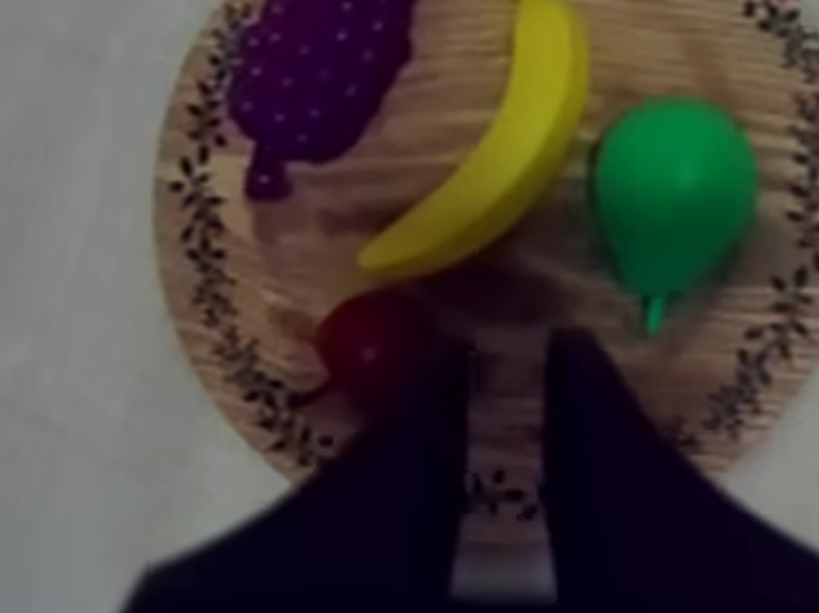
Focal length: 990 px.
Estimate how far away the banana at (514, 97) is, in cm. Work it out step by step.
Actual size ~ 12.4 cm
Endpoints: (429, 272), (562, 0)
Apparent size = sqrt((562 - 429)**2 + (272 - 0)**2) = 303 px
Distance from the camera = focal length * actual size / apparent size = 990 * 12.4 / 303 = 40.5 cm
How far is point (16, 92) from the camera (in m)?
0.443
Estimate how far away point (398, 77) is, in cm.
43.3
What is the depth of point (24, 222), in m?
0.429
